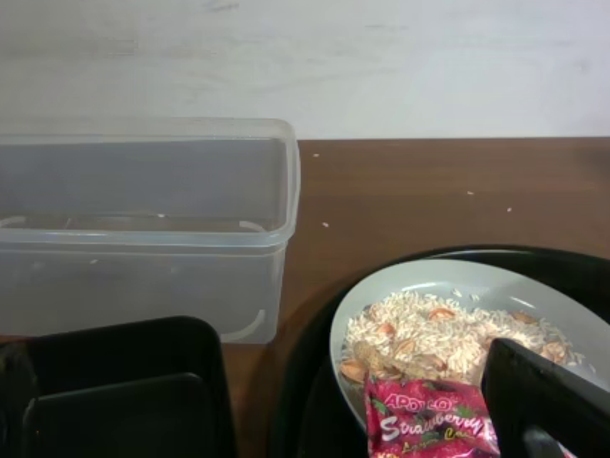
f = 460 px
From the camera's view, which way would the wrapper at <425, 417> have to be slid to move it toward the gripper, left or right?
Left
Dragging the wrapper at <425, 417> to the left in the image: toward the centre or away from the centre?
Toward the centre
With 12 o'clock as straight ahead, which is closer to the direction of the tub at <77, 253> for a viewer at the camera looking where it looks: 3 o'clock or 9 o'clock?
9 o'clock
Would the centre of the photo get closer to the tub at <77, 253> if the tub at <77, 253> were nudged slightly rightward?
Yes
